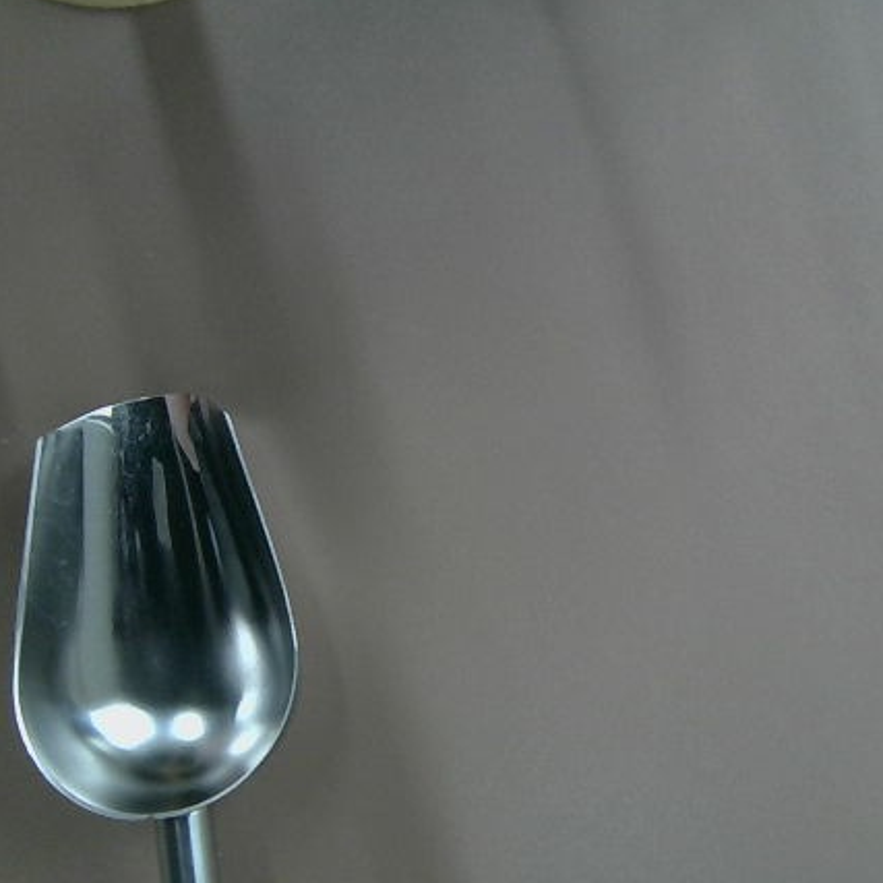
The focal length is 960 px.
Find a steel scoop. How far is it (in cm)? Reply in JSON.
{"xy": [156, 640], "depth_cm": 33.6}
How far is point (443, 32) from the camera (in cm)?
36.2
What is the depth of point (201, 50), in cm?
36.2
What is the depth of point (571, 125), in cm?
36.4
